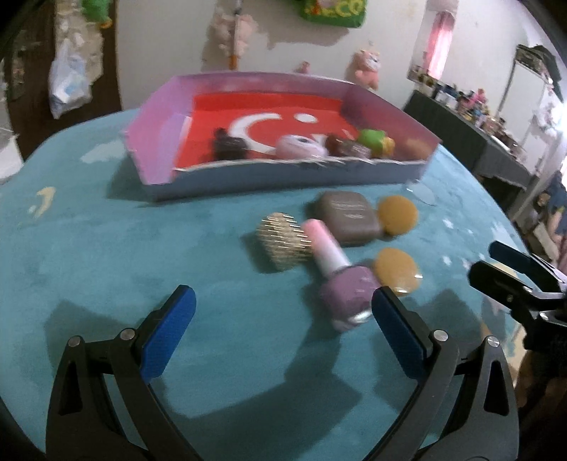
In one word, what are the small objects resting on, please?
Table
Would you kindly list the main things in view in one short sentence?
I can see a pink and grey box with a red inside, a gold studded item, a pink and purple item, two round tan items, a dark rounded item and black gripper fingers.
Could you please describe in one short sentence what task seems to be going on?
A gripper seems to be picking up or arranging small objects near an open box.
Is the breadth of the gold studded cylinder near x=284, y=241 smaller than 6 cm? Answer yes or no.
Yes
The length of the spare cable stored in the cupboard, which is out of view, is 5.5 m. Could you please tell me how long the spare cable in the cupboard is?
The spare cable is 5.5 m long.
